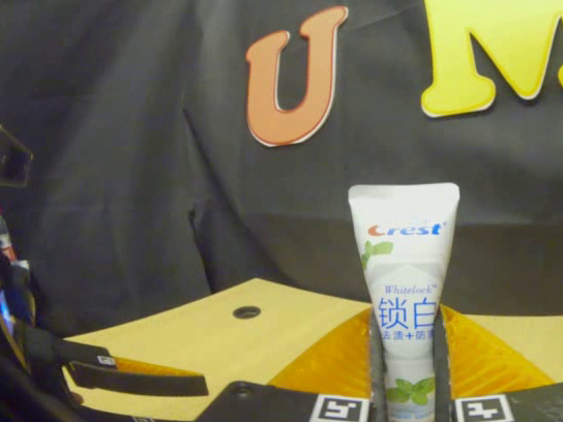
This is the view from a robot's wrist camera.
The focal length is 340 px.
Need to know the nearer one: the point at (268, 8) or the toothpaste tube located at (404, 268).
(1) the toothpaste tube located at (404, 268)
(2) the point at (268, 8)

1

The point at (254, 278) vs the point at (351, 13): is the first one farther from the camera?
(1) Yes
(2) No

1

If I'm looking through this camera, how far away is the point at (513, 397)?
(1) 0.057 meters
(2) 0.117 meters

1

Estimate the camera's range to the point at (153, 294).
(1) 0.957 meters
(2) 0.488 meters

1

Quick one: how much further out is the point at (250, 14) than the point at (347, 268)?
(1) 0.091 meters
(2) 0.142 meters
(3) 0.038 meters
(4) 0.059 meters

2

